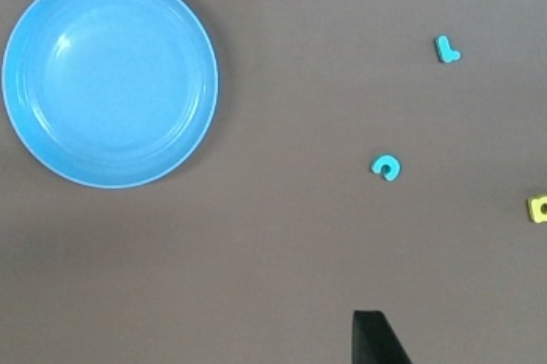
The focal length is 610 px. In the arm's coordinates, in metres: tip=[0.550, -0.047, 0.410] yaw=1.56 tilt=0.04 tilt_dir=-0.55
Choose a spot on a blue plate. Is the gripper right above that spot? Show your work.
Blue plate: at (110, 63)
Spot straight below the gripper: (212, 113)
Gap right in the picture ≈ -0.096 m
Gap up in the picture ≈ 0.046 m
Picture right, in the arm's axes = (cos(yaw), sin(yaw)) = (cos(1.56), sin(1.56)) = (0.011, 1.000)
Picture up, in the arm's axes = (-sin(yaw), cos(yaw)) = (-1.000, 0.011)
Move = gap right × picture right + gap up × picture up = -0.096 × (0.011, 1.000) + 0.046 × (-1.000, 0.011) = (-0.047, -0.095) m
Target = tip + move = (0.550, -0.047) + (-0.047, -0.095) = (0.503, -0.142) m
Distance to move = √((-0.047)² + (-0.095)²) = 0.106 m
Lined up (within 0.02 m)? 0.106 ≥ 0.02, so no
